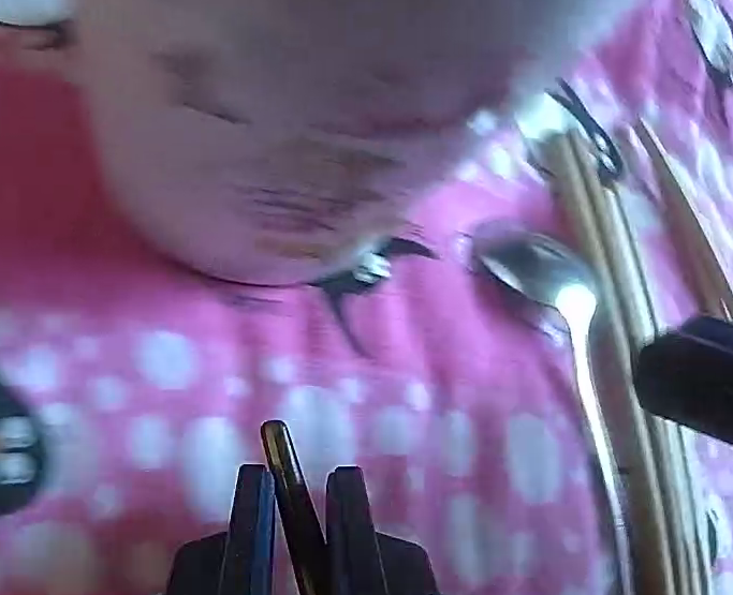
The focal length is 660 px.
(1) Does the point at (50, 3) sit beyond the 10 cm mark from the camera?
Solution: Yes
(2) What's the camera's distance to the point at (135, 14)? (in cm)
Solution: 9.1
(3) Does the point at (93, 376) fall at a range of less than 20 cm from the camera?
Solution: Yes
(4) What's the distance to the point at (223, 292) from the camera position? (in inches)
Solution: 6.2
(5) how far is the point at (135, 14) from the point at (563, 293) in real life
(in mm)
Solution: 150
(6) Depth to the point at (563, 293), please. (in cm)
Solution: 19.8
